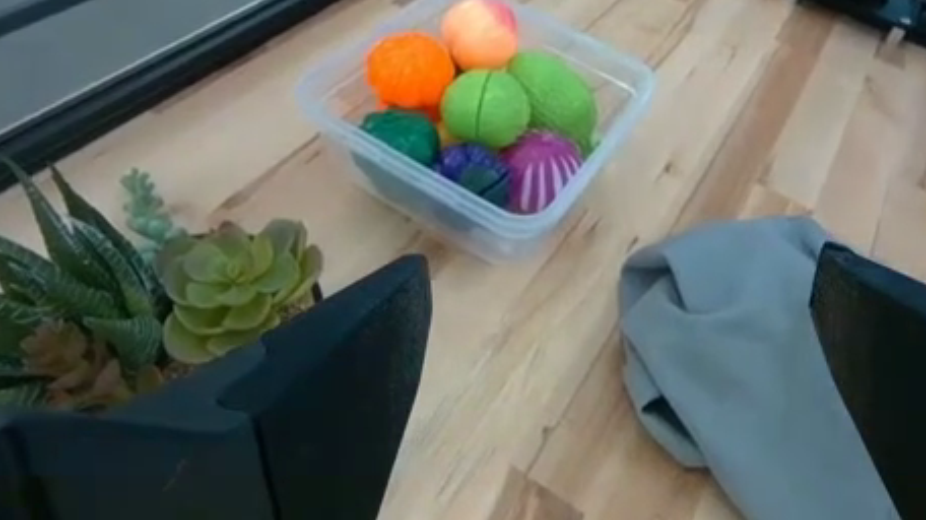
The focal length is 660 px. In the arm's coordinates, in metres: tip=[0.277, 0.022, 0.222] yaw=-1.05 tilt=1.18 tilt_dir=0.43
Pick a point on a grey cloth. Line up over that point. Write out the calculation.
Grey cloth: at (734, 393)
Where the gripper would land: below the image
Offset right in the image: about 0.116 m
Offset up in the image: about 0.087 m
Image right, in the arm's axes = (cos(yaw), sin(yaw)) = (cos(-1.05), sin(-1.05)) = (0.498, -0.867)
Image up, in the arm's axes = (-sin(yaw), cos(yaw)) = (0.867, 0.498)
Move = offset right * image right + offset up * image up = 0.116 * (0.498, -0.867) + 0.087 * (0.867, 0.498) = (0.133, -0.057) m
Target = tip + move = (0.277, 0.022) + (0.133, -0.057) = (0.410, -0.035) m
Length of the move = sqrt(0.133^2 + (-0.057)^2) = 0.145 m
Lined up before moving (within 0.02 m)? 0.145 >= 0.02, so no
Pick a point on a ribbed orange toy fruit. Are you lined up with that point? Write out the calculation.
Ribbed orange toy fruit: at (409, 59)
Where the gripper would land: below the image
Offset right in the image: about -0.066 m
Offset up in the image: about 0.258 m
Image right, in the arm's axes = (cos(yaw), sin(yaw)) = (cos(-1.05), sin(-1.05)) = (0.498, -0.867)
Image up, in the arm's axes = (-sin(yaw), cos(yaw)) = (0.867, 0.498)
Move = offset right * image right + offset up * image up = -0.066 * (0.498, -0.867) + 0.258 * (0.867, 0.498) = (0.191, 0.186) m
Target = tip + move = (0.277, 0.022) + (0.191, 0.186) = (0.468, 0.208) m
Length of the move = sqrt(0.191^2 + 0.186^2) = 0.267 m
Lined up (within 0.02 m)? 0.267 >= 0.02, so no
